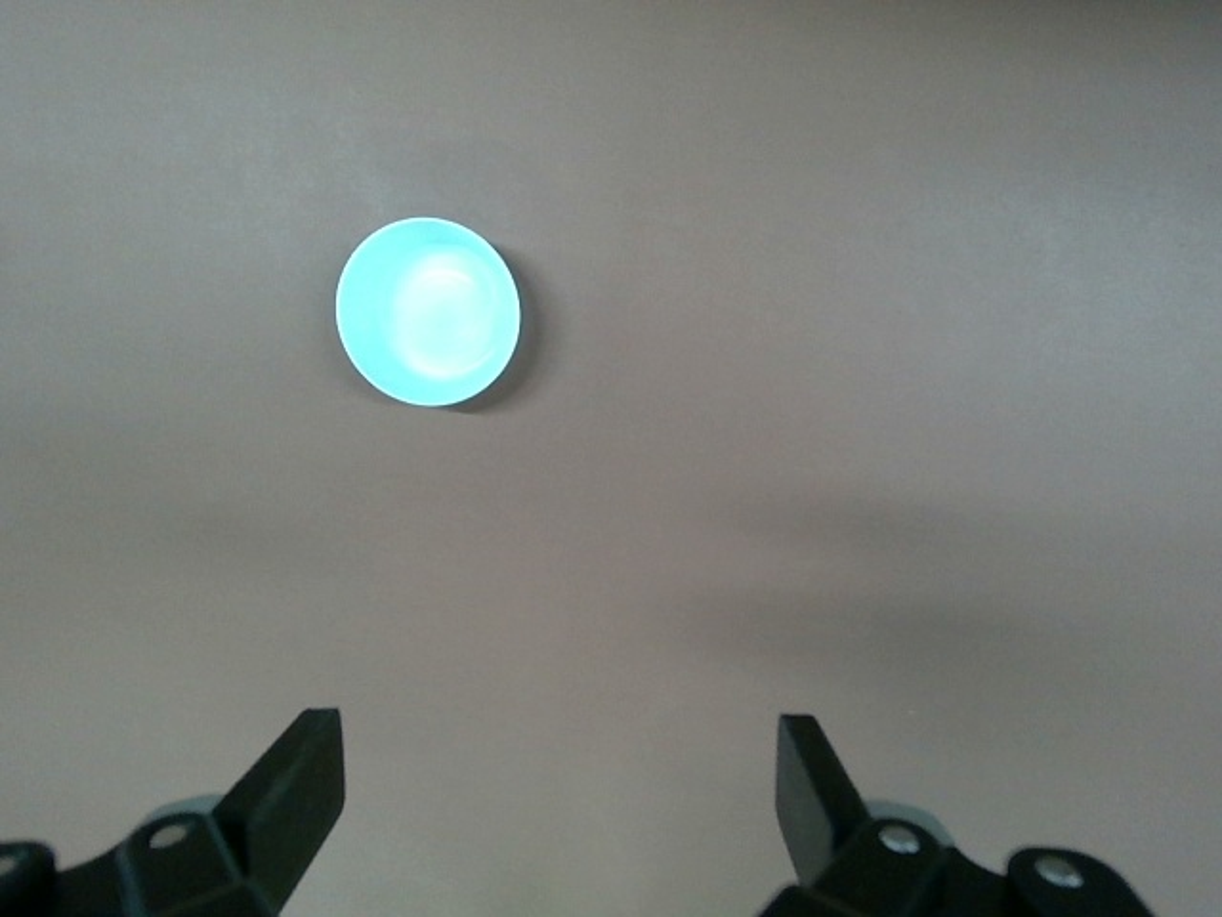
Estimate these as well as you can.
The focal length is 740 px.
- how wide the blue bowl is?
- around 12.2 centimetres
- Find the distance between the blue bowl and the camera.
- around 51.2 centimetres
